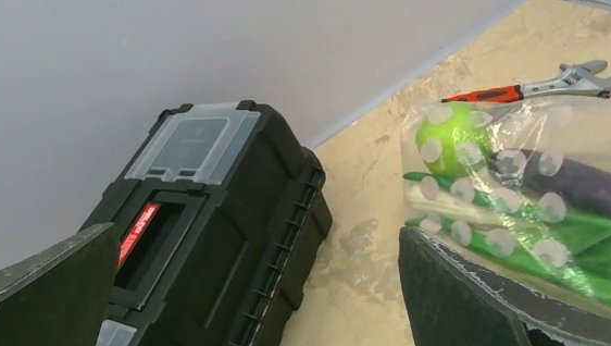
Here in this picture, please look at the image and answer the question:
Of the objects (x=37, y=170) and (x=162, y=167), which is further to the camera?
(x=37, y=170)

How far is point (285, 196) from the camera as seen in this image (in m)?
0.523

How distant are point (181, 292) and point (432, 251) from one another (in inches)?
12.37

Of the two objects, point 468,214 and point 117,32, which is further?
point 117,32

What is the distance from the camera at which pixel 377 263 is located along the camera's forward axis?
57.8 cm

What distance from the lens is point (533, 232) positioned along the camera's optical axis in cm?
43.5

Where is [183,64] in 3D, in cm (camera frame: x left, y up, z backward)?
(16.2, 14.3, -60.6)

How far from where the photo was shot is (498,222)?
45.5cm

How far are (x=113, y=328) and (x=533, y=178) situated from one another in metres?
0.393

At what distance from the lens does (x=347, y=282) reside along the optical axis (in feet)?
1.887

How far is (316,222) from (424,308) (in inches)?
18.73

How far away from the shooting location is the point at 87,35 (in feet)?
1.743

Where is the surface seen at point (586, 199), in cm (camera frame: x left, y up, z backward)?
(-24.0, -2.2, -41.3)

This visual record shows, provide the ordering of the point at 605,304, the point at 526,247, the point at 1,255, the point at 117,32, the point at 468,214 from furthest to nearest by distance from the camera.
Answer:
the point at 1,255 > the point at 117,32 > the point at 468,214 > the point at 526,247 > the point at 605,304

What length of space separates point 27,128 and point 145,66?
161mm

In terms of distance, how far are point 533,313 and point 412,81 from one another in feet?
2.433

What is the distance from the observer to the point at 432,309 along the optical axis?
11.6cm

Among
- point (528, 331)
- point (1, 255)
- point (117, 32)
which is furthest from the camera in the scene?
point (1, 255)

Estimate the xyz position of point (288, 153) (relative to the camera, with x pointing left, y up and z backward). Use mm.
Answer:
(20, 22, -528)

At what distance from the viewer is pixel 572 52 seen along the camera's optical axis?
2.310 feet

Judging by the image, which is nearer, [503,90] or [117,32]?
[117,32]

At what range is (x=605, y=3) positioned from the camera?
0.784 meters

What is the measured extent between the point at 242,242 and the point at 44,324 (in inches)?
14.40
